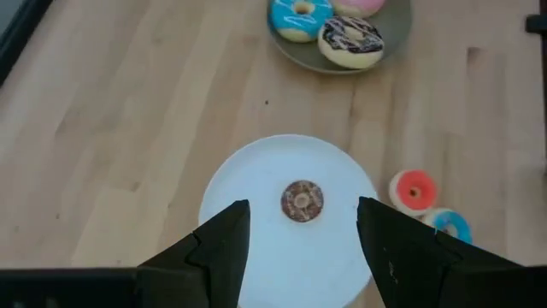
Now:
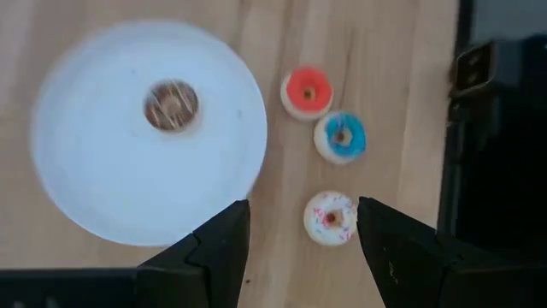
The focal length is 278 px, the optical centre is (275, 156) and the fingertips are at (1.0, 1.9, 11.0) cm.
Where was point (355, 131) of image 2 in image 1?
[460, 227]
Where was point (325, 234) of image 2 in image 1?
out of view
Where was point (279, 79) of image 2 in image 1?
[385, 177]
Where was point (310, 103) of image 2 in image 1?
[416, 201]
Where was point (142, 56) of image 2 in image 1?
[278, 161]
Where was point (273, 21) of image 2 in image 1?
[378, 130]
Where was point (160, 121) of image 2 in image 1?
[293, 213]
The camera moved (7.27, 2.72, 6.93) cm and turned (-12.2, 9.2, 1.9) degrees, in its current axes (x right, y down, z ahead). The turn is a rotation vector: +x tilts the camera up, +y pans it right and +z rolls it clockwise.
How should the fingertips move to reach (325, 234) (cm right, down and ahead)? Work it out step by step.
Match in image 1: out of view, so can't triangulate
Depth ≈ 24.0 cm
Right of the camera = (x − centre x) × depth ÷ focal length = (325 − 275) × 24.0 ÷ 278 = 4.3 cm
Down from the camera = (y − centre y) × depth ÷ focal length = (234 − 156) × 24.0 ÷ 278 = 6.7 cm
From the fingertips = (right, down, depth) − fingertips = (4.3, 6.7, 24.0) − (1.0, 1.9, 11.0) = (3.3, 4.8, 13.0) cm
Between the fingers? no
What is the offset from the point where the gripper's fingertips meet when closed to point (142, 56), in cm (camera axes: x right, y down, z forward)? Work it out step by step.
Match in image 1: (278, 161)
Lens distortion: small
Corrected for the turn = (278, 161) rotated by (12.2, -9.2, -1.9) degrees = (232, 101)
Shift in x = 232 − 142 = 90 px
Pixels from centre = 232 − 275 = -43 px
Depth = (focal length × move right − pixels from centre × move ahead) ÷ shift = (278 × 7.27 − (-43) × 6.93) ÷ 90 = (2021.06 − (-297.99)) ÷ 90 = 2319.05 ÷ 90 = 25.8 cm
Right of the camera ≈ -12.5 cm
Down from the camera ≈ -9.4 cm
From the fingertips = (right, down, depth) − fingertips = (-12.5, -9.4, 25.8) − (1.0, 1.9, 11.0) = (-13.5, -11.3, 14.8) cm
Between the fingers? no
